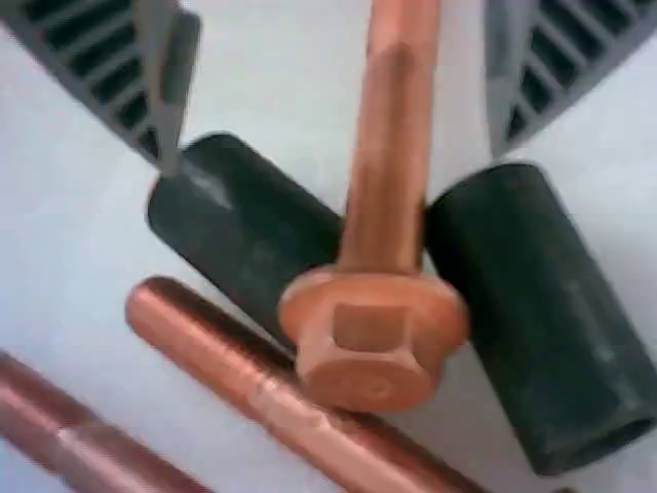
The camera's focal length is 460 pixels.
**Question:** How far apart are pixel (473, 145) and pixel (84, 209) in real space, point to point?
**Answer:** About 136 mm.

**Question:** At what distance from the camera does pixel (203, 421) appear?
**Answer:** It's roughly 171 mm from the lens.

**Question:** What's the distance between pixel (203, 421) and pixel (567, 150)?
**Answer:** That's roughly 171 mm.

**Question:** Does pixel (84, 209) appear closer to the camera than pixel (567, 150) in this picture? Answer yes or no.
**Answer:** Yes

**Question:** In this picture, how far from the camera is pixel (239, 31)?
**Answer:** That's 148 mm.

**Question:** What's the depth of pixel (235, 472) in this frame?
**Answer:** It's about 177 mm away.

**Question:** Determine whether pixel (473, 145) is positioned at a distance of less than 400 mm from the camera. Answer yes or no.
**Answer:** Yes

